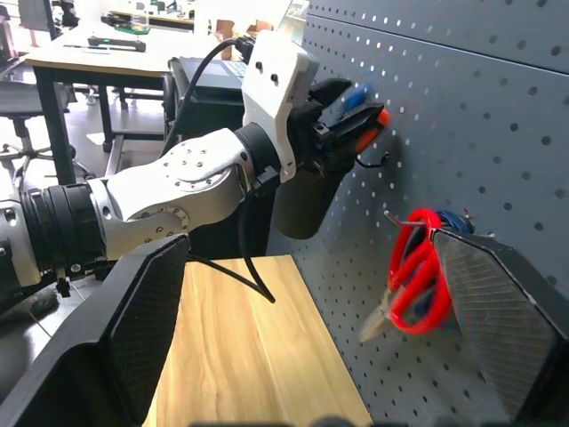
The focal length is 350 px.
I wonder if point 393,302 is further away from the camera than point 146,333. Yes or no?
Yes.
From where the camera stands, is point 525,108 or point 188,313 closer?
Point 525,108.
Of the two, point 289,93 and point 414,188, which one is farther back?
Point 414,188.
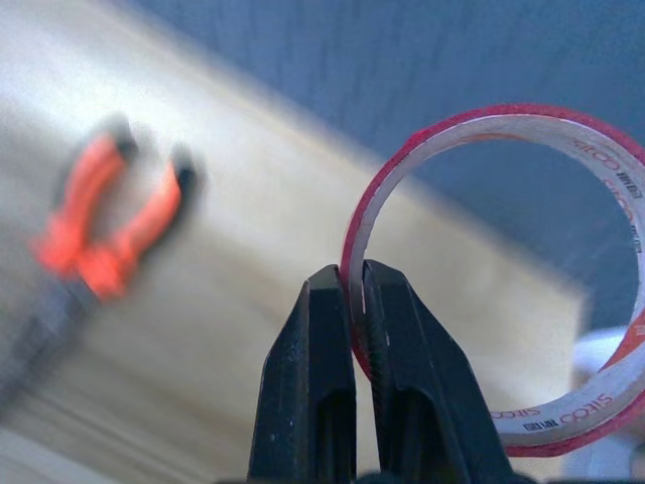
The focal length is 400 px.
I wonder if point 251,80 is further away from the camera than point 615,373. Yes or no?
Yes.
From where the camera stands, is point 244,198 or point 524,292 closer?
Point 244,198.
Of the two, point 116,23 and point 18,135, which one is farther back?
Point 116,23.
